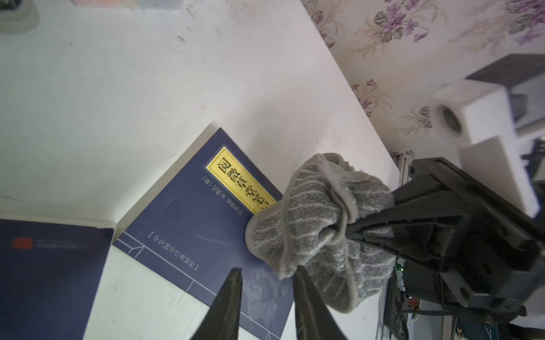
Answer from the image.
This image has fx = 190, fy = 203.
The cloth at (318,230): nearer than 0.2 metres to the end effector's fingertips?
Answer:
Yes.
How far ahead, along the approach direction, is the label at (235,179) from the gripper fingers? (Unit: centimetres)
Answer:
12 centimetres.
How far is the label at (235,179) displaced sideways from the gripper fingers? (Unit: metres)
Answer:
Left: 0.04 metres.
